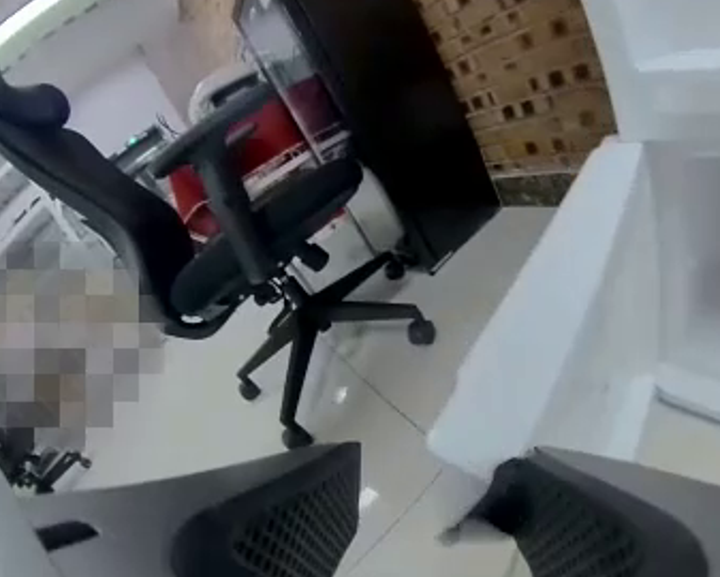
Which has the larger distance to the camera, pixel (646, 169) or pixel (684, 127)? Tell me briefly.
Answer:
Pixel (646, 169) is farther.
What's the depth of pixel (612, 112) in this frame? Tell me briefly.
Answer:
Roughly 55.7cm from the viewpoint.
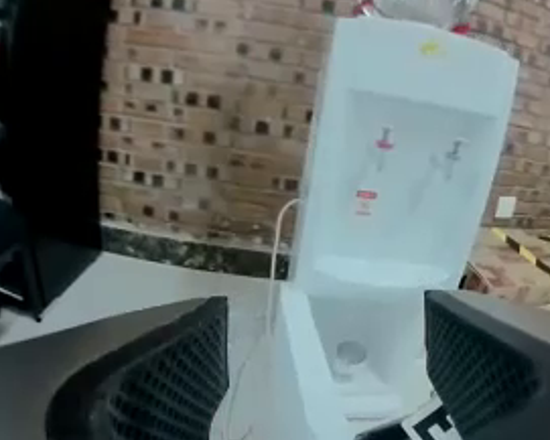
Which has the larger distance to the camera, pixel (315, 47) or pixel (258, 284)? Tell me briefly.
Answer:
Pixel (258, 284) is farther.
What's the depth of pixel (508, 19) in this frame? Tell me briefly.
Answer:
Roughly 71.0cm from the viewpoint.
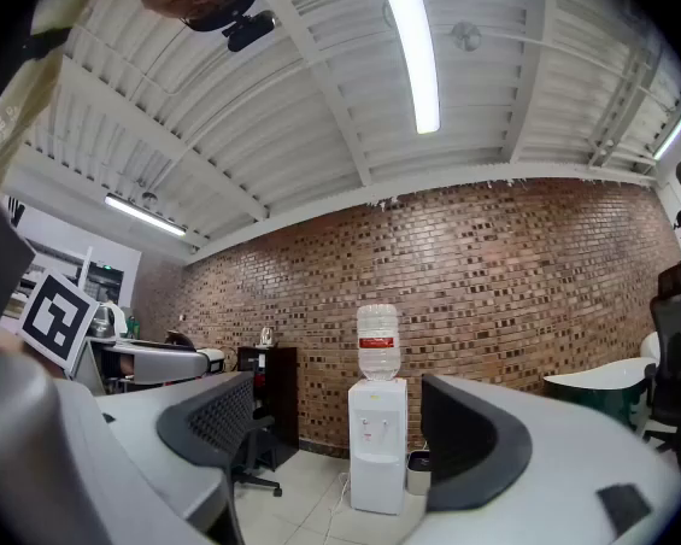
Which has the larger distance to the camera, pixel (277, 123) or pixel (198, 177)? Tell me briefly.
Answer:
Pixel (198, 177) is farther.
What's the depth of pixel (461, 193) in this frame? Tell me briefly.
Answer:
Roughly 152.6cm from the viewpoint.
